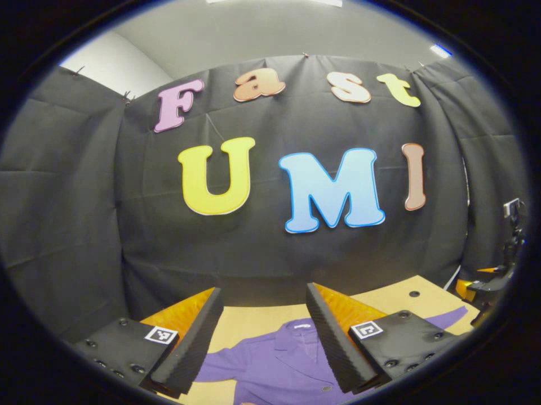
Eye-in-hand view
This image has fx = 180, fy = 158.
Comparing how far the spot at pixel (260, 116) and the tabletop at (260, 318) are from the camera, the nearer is the tabletop at (260, 318).
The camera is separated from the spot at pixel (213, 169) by 71.4cm.
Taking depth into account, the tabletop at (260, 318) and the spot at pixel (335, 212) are 56.6cm apart.
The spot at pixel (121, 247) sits 74.0cm from the camera.
